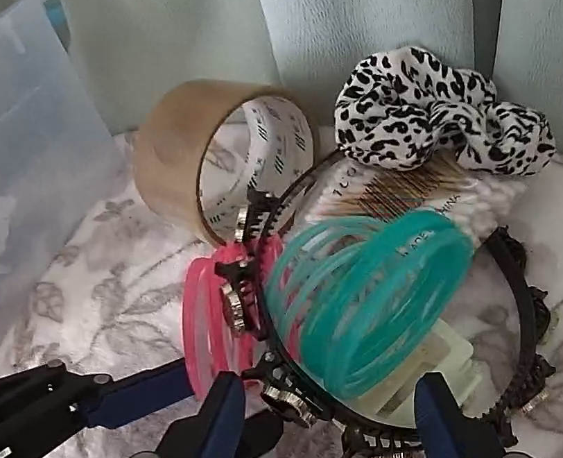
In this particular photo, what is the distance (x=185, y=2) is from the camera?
0.203 metres

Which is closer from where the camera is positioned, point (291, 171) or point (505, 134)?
point (505, 134)

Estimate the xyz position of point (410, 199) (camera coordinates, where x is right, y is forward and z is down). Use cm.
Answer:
(4.8, 15.7, -1.2)

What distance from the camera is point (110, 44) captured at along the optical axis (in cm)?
24.7

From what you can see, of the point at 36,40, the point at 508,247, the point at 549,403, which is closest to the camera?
the point at 549,403

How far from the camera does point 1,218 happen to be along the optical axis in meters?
0.232

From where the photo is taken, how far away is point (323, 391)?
4.56 inches

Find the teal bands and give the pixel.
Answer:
(367,301)

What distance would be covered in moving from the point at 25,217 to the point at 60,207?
1.09 inches

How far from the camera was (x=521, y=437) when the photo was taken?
0.117m

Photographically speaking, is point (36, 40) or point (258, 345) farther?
point (36, 40)

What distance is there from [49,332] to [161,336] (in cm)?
8.2

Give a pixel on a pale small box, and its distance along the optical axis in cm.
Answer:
(453, 348), 13.9 cm

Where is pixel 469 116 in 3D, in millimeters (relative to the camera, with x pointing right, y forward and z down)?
(69, 145, -43)

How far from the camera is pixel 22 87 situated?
219 mm

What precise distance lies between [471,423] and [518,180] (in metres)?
0.106

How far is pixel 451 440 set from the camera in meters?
0.078

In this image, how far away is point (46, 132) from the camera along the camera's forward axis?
0.245 metres

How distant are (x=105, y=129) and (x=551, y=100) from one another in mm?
277
